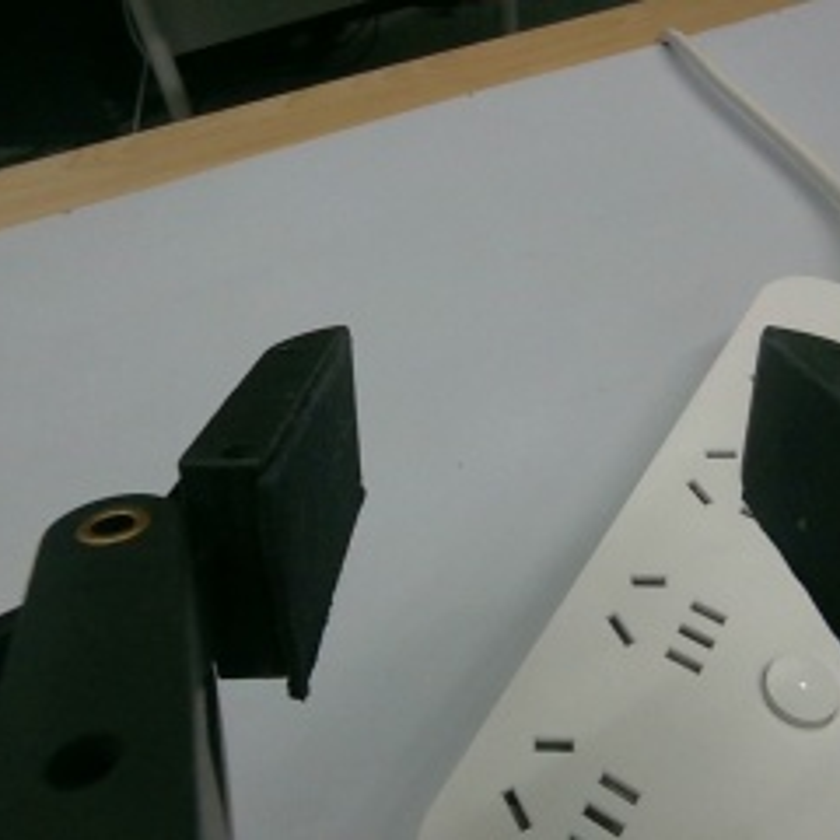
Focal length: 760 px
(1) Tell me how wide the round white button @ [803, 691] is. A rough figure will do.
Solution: 15 mm
